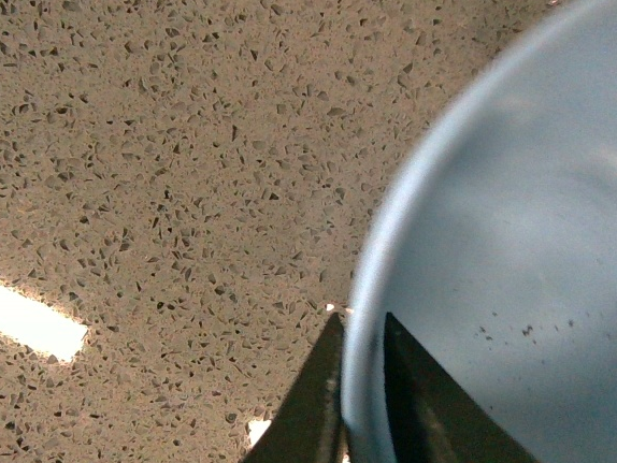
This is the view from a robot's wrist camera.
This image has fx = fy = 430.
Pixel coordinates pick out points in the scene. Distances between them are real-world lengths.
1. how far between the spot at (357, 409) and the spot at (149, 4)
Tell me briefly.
Close to 11.2 cm.
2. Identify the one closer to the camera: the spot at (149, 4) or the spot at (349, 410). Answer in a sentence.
Pretty sure it's the spot at (349, 410).
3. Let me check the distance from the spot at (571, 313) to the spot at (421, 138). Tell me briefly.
Just about 6.7 cm.
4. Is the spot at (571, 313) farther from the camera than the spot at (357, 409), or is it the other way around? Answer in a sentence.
The spot at (571, 313) lies farther out.
